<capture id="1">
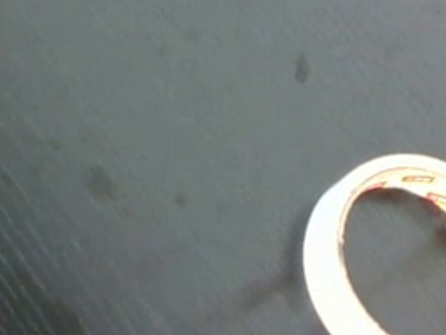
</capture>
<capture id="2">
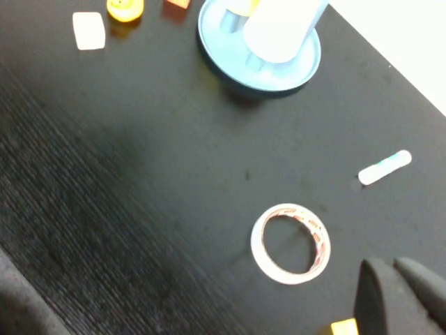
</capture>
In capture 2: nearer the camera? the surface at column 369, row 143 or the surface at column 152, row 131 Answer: surface at column 152, row 131
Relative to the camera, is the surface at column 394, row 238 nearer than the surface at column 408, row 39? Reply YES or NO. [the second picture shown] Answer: YES
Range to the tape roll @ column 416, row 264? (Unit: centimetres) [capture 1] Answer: 45.0
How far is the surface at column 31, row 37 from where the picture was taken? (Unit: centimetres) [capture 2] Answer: 52.9
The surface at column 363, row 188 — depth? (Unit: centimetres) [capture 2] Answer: 58.0
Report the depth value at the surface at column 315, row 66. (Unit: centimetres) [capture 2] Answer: 62.9
